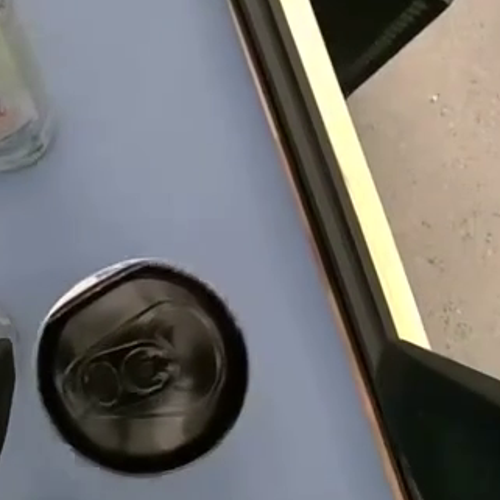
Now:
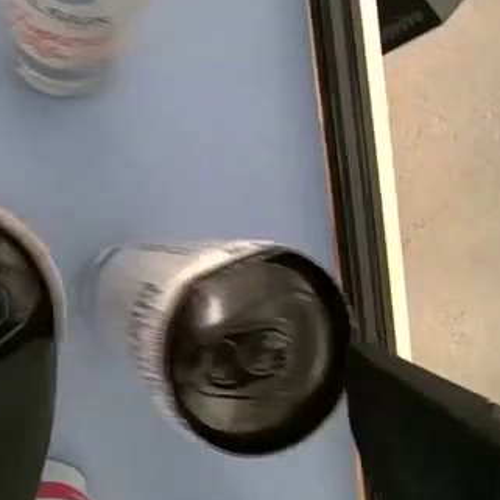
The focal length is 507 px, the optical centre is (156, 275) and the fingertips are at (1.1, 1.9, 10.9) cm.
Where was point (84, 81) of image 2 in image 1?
[20, 153]
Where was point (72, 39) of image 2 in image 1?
out of view
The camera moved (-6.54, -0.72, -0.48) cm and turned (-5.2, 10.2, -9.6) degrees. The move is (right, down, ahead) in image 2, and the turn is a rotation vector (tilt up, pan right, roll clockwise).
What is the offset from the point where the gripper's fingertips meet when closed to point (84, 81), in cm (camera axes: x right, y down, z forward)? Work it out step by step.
Match in image 1: (20, 153)
Lens distortion: small
With the camera's turn undone = (20, 153) rotated by (5.2, -10.2, 9.6) degrees = (-59, 62)
Disparity in x = -59 - 84 = -143 px
Pixels from centre = -59 - 156 = -215 px
Depth = (focal length * move right - pixels from centre * move ahead) / disparity = (507 * (-6.54) - (-215) * (-0.48)) / (-143) = (-3315.78 - 103.2) / (-143) = -3418.98 / (-143) = 23.9 cm
Right of the camera = (x - centre x) * depth / focal length = (84 - 156) * 23.9 / 507 = -3.4 cm
Down from the camera = (y - centre y) * depth / focal length = (81 - 275) * 23.9 / 507 = -9.1 cm
Offset = (right, down, depth) - fingertips = (-3.4, -9.1, 23.9) - (1.1, 1.9, 10.9) = (-4.5, -11.0, 13.0) cm
Between the fingers? no
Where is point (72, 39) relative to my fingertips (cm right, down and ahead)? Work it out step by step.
Match in image 1: out of view, so can't triangulate
Estimated depth ~ 18.1 cm
Right of the camera = (x - centre x) * depth / focal length = (72 - 156) * 18.1 / 507 = -3.0 cm
Down from the camera = (y - centre y) * depth / focal length = (39 - 275) * 18.1 / 507 = -8.4 cm
Offset = (right, down, depth) - fingertips = (-3.0, -8.4, 18.1) - (1.1, 1.9, 10.9) = (-4.1, -10.3, 7.2) cm
Between the fingers? no
